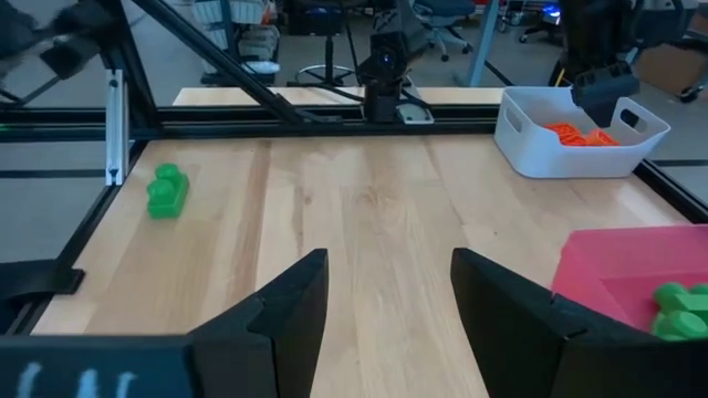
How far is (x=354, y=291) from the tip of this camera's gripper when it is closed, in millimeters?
242

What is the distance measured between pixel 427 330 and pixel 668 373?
29.1 centimetres

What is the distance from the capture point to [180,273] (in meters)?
0.349

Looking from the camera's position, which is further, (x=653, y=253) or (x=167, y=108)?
(x=167, y=108)

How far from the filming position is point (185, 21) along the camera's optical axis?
44.7 cm

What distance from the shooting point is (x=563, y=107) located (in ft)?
1.796

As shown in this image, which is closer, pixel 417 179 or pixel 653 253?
pixel 653 253

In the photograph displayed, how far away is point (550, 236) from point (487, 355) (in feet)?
1.236

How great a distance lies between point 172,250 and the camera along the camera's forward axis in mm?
370

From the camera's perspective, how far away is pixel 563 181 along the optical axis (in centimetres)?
48.8

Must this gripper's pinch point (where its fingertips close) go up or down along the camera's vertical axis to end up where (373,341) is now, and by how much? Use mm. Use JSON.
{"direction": "down", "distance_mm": 100}

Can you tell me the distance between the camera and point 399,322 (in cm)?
31.9

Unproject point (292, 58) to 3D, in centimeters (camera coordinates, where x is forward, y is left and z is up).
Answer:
(291.7, 50.5, 116.7)

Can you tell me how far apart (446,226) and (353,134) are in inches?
8.62

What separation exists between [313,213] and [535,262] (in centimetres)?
24.8

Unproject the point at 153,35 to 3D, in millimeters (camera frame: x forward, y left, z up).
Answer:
(3166, 1792, 1473)

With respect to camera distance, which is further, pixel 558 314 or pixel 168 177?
pixel 168 177

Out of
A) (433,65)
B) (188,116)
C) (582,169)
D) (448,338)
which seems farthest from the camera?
(433,65)

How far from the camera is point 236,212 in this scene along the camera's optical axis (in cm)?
41.7

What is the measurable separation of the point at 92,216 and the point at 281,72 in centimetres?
250.6

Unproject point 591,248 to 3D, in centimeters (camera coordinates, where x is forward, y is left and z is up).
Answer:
(33.2, -22.0, -4.3)

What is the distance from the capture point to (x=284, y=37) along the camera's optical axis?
3321 millimetres

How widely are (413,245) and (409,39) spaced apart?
0.283m

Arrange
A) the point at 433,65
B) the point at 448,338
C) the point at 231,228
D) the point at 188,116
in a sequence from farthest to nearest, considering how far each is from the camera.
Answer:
the point at 433,65
the point at 188,116
the point at 231,228
the point at 448,338

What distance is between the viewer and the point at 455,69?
2.904 m

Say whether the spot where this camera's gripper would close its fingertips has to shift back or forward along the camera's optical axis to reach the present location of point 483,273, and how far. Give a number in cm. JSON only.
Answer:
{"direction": "back", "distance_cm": 2.4}

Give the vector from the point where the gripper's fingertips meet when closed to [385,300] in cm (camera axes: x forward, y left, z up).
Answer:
(22.6, -1.8, -7.3)
